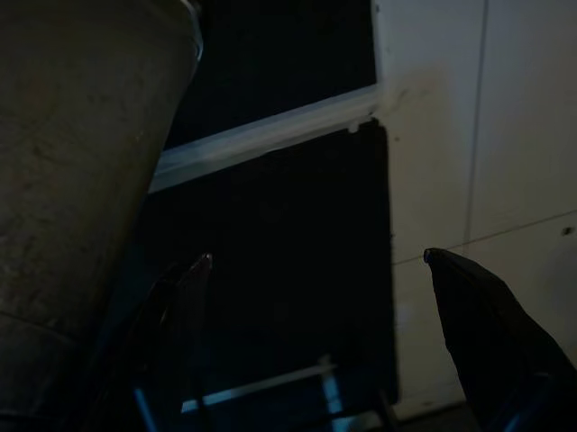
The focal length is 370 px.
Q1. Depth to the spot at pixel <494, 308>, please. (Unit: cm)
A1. About 8.0 cm.

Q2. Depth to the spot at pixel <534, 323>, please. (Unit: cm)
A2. About 7.6 cm.

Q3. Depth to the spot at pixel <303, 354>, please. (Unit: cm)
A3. About 84.8 cm.

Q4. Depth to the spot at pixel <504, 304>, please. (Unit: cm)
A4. About 8.1 cm.

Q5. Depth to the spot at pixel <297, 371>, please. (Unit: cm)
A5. About 86.1 cm.

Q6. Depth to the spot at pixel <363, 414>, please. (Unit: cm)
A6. About 92.3 cm.

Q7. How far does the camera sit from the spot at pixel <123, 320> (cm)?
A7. About 7.7 cm.

